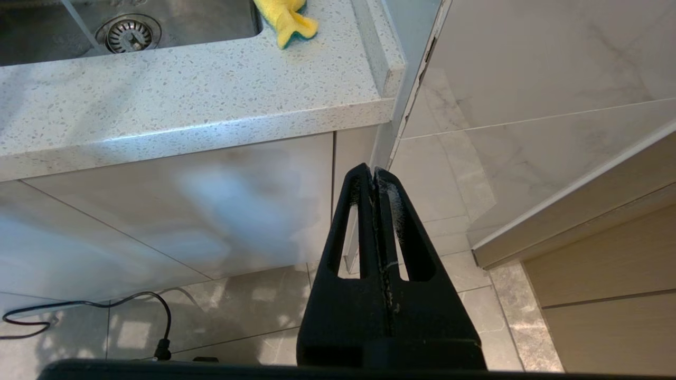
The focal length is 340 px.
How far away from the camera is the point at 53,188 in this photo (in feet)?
1.215

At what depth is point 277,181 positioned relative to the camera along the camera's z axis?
18.25 inches

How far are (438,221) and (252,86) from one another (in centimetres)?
48.3

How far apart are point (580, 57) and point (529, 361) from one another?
922 millimetres

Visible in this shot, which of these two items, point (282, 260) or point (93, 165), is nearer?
point (93, 165)

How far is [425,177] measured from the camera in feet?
1.486

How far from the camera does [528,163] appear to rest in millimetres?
472

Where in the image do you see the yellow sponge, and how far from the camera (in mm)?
[285, 18], 315 mm

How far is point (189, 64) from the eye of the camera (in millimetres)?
314

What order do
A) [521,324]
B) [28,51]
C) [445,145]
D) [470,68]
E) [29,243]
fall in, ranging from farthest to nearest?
[521,324] → [28,51] → [29,243] → [445,145] → [470,68]

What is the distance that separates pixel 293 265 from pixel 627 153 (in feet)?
2.724

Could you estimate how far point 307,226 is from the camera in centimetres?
68.9

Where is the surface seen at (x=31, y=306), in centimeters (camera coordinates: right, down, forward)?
(-83.7, 30.8, 91.6)

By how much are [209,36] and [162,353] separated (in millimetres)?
765

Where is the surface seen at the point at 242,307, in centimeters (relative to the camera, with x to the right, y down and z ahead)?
(-29.0, 34.4, 101.2)

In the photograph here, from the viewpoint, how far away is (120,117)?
29.0 centimetres

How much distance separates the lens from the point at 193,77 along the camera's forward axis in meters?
0.308

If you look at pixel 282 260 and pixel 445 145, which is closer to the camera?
pixel 445 145
